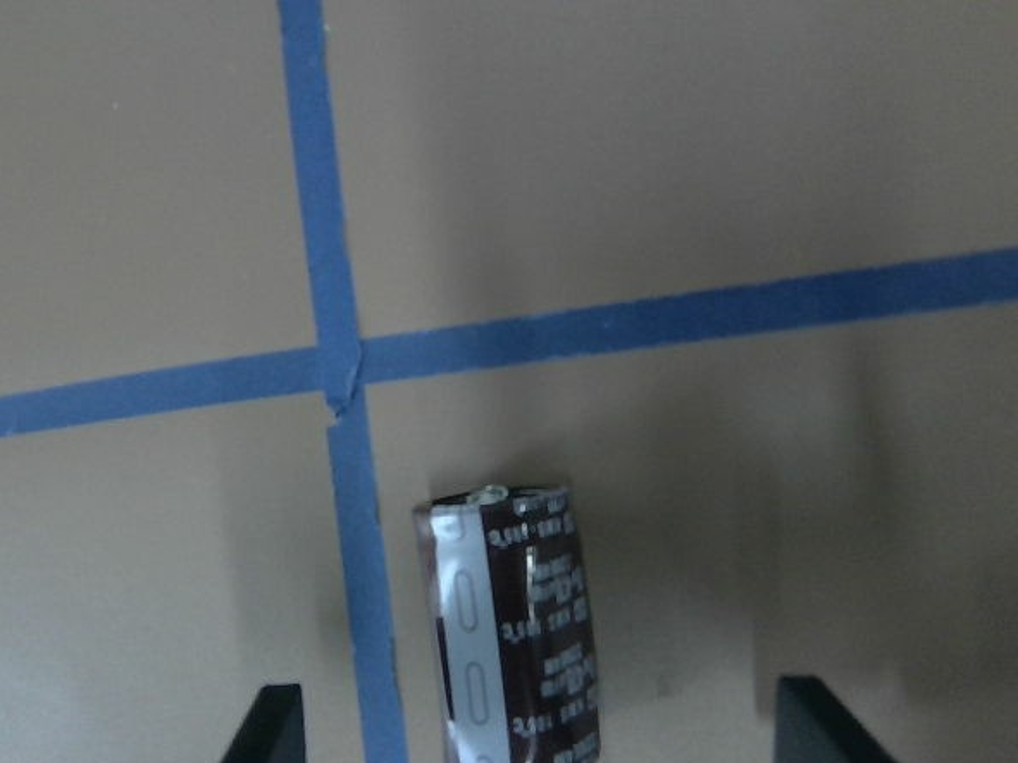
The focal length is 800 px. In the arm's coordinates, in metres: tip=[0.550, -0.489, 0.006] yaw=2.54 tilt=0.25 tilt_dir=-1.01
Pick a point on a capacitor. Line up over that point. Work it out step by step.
Capacitor: at (503, 567)
Going straight down, the gripper lands at: (533, 702)
Offset right in the image ≈ -0.001 m
Offset up in the image ≈ 0.032 m
Image right, in the arm's axes = (cos(yaw), sin(yaw)) = (cos(2.54), sin(2.54)) = (-0.824, 0.566)
Image up, in the arm's axes = (-sin(yaw), cos(yaw)) = (-0.566, -0.824)
Move = offset right * image right + offset up * image up = -0.001 * (-0.824, 0.566) + 0.032 * (-0.566, -0.824) = (-0.017, -0.027) m
Target = tip + move = (0.550, -0.489) + (-0.017, -0.027) = (0.533, -0.516) m
Length of the move = sqrt((-0.017)^2 + (-0.027)^2) = 0.032 m
Already lined up (within 0.02 m)? 0.032 >= 0.02, so no
